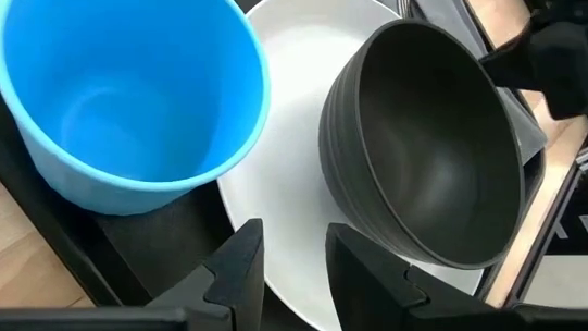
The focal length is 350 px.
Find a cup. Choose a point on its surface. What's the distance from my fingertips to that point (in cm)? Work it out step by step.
Where the fingertips would meet: at (296, 234), depth ≈ 11.0 cm
Cup: at (121, 95), depth ≈ 18.3 cm
Forward = object depth − fingertip depth = 18.3 − 11.0 = 7.3 cm
Right of the fingertips ≈ -8.5 cm
Down from the fingertips ≈ -5.9 cm
Straight-line distance = √(forward² + right² + down²) = √(7.3² + (-8.5)² + (-5.9)²) = 12.7 cm
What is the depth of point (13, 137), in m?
0.15
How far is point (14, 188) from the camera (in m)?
0.14
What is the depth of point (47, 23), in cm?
12.1
